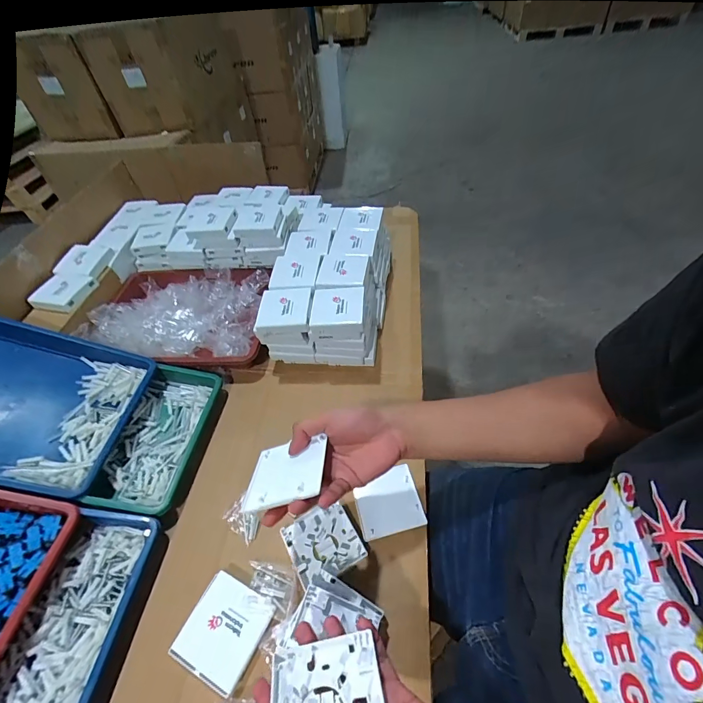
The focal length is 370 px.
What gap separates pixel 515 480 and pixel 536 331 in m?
1.232

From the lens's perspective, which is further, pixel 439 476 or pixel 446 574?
pixel 439 476

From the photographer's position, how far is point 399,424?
410mm

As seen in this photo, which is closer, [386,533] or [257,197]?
[386,533]

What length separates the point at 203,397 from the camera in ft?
2.103

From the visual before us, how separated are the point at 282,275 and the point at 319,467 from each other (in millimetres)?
406

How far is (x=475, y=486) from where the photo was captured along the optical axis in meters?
0.504

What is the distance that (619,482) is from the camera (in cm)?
29.4

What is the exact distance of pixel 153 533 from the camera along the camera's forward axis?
0.490m

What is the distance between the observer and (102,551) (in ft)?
1.591

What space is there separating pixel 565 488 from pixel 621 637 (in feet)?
0.545

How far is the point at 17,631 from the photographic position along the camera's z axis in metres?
0.429

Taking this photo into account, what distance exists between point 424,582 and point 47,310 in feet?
2.616

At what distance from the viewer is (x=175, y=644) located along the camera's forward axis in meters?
0.412

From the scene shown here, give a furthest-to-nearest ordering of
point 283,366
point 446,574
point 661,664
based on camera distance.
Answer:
point 283,366, point 446,574, point 661,664

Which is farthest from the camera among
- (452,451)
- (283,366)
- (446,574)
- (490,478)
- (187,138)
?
(187,138)

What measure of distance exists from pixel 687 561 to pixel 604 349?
0.255 metres

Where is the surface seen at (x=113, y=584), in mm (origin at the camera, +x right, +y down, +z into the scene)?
(-301, 294, 465)

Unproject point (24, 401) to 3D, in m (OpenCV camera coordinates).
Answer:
(-0.505, 0.078, 0.570)

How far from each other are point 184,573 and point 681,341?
0.602 meters

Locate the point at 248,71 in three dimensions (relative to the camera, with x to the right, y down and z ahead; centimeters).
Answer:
(-53.2, -143.9, 190.0)

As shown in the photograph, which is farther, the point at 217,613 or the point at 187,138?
the point at 187,138

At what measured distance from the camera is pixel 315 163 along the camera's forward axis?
2.398m
